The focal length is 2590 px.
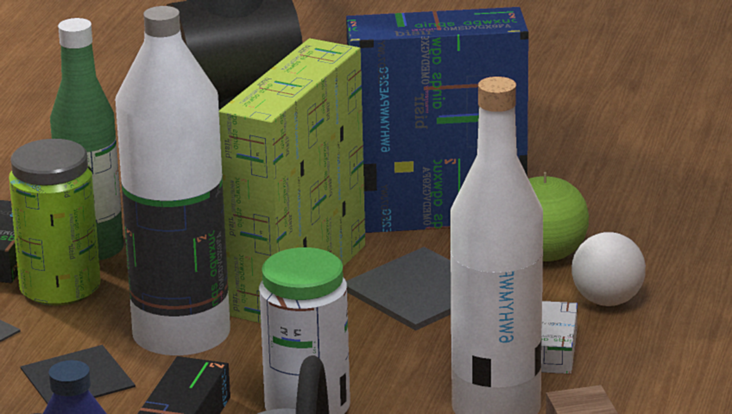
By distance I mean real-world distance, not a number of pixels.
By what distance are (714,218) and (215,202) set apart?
531 millimetres

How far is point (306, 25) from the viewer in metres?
2.93

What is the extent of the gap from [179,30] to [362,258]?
357mm

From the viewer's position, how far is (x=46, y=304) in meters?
2.38

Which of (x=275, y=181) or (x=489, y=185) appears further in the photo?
(x=275, y=181)

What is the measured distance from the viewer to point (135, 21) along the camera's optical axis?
2950 mm

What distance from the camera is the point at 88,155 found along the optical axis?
2399 mm

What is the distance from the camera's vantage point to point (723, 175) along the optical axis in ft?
8.46

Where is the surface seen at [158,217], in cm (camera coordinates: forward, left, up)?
(223.1, 17.9, -0.9)

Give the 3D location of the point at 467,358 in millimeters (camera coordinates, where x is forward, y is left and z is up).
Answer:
(2157, -85, -126)

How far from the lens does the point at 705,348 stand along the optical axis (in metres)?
2.28

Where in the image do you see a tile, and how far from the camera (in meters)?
(407, 288), 2.378 meters

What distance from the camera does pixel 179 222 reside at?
7.324ft

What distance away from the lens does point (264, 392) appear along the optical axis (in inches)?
86.45

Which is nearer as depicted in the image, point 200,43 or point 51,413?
point 51,413

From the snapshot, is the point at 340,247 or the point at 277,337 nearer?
the point at 277,337

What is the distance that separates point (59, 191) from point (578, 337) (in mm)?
482

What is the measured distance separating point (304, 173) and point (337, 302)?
0.689 feet
